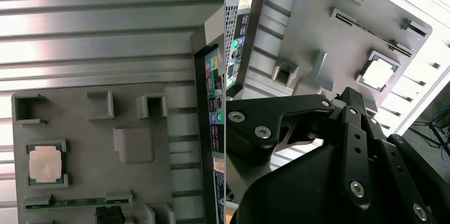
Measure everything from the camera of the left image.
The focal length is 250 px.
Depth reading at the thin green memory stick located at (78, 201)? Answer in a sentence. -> The estimated depth of the thin green memory stick located at (78, 201) from the camera is 33.4 cm.
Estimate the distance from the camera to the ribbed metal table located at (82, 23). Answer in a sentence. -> The ribbed metal table located at (82, 23) lies at roughly 36.3 cm from the camera.
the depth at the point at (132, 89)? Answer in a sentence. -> The distance between the lens and the point at (132, 89) is 35.7 cm.
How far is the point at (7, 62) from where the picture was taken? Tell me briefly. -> The scene depth at the point at (7, 62) is 35.1 cm.
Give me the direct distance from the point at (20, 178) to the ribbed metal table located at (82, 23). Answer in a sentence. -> The 3D distance between the point at (20, 178) and the ribbed metal table located at (82, 23) comes to 23.9 cm.
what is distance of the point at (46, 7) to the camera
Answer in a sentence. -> From the viewpoint of this photo, the point at (46, 7) is 36.1 cm away.
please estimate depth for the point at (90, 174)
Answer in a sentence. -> Relative to the camera, the point at (90, 174) sits at a depth of 34.5 cm.
